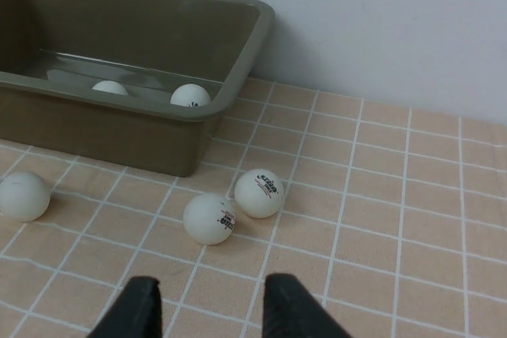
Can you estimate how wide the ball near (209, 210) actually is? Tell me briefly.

The ball near (209, 210) measures 39mm across.

